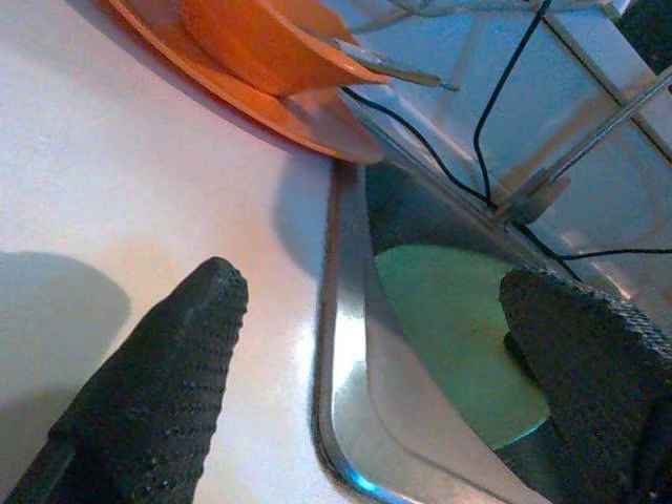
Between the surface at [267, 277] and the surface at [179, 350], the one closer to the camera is the surface at [179, 350].
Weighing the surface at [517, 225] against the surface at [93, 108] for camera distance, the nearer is the surface at [93, 108].
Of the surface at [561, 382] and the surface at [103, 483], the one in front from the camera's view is the surface at [103, 483].
